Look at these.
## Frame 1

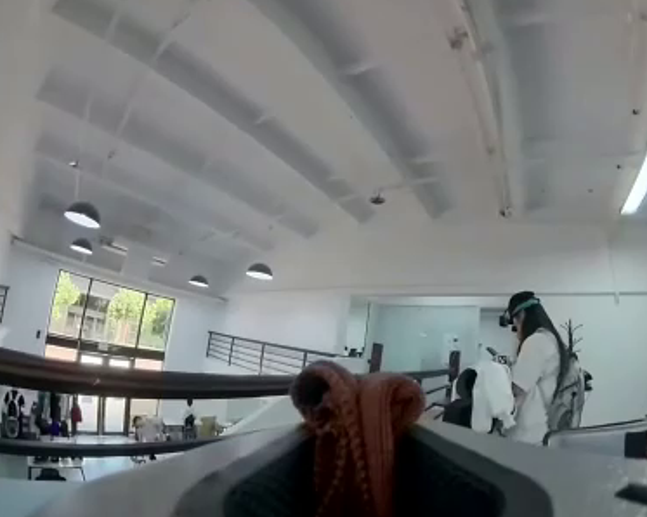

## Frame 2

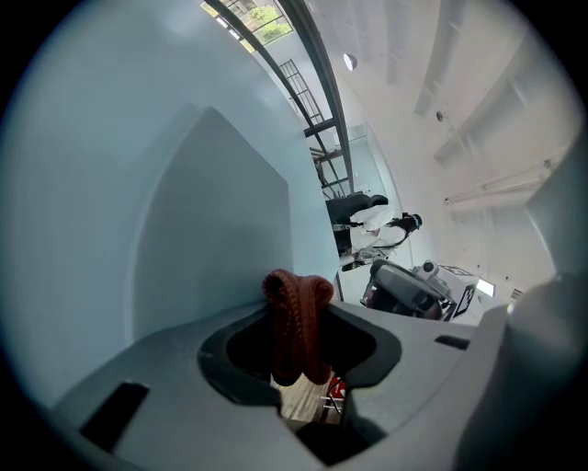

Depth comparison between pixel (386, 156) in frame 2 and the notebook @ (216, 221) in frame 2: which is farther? pixel (386, 156) in frame 2
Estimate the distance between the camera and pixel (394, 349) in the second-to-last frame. 518 cm
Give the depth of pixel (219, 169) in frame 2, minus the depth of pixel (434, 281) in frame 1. -376 cm
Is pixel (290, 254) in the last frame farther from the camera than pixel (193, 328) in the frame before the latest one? no
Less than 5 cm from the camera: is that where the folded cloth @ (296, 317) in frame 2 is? no
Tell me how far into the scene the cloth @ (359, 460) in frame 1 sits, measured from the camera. 7 cm
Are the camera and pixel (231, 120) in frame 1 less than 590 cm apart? yes
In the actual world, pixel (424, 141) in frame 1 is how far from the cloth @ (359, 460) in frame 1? 350 cm
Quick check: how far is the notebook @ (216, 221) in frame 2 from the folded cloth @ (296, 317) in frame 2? 8 cm
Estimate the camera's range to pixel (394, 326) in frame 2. 6 cm
